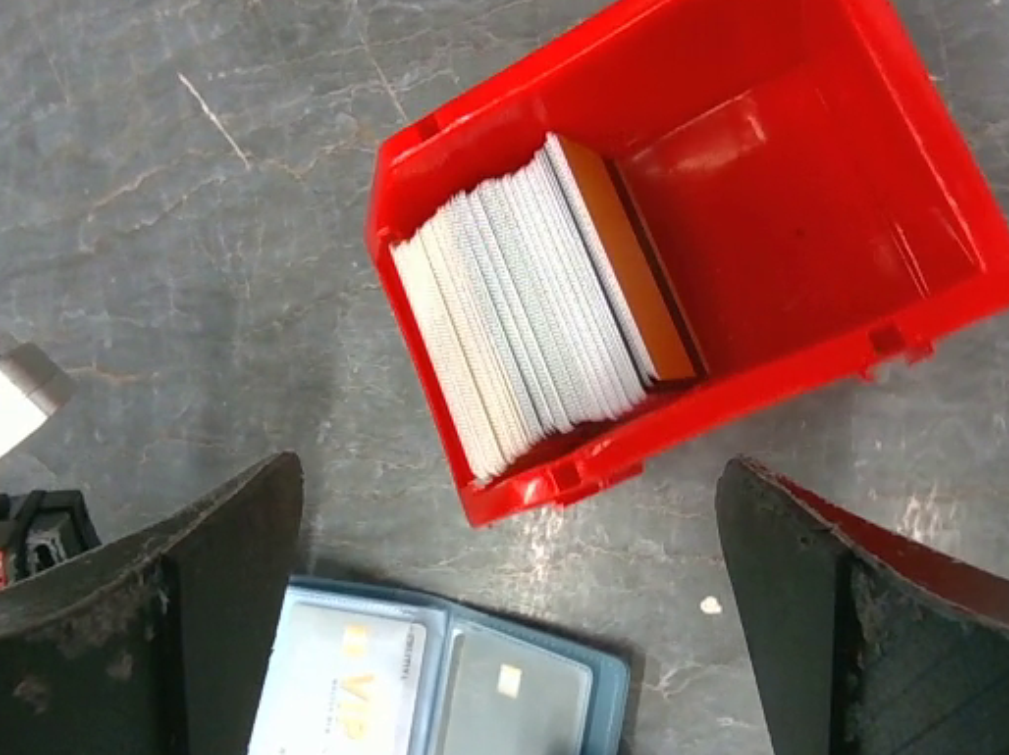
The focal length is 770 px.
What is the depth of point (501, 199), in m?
0.247
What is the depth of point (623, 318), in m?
0.232
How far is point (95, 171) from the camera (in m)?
0.390
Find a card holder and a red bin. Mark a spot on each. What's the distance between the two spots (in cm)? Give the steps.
Card holder: pixel (509, 750), depth: about 29.7 cm
Red bin: pixel (827, 226), depth: about 26.2 cm
Offset in the image plane: about 22.4 cm
Depth offset = 29.7 - 26.2 = 3.5 cm
Straight-line distance = sqrt(offset in the image plane^2 + depth offset^2) = sqrt(22.4^2 + 3.5^2) = 22.7 cm
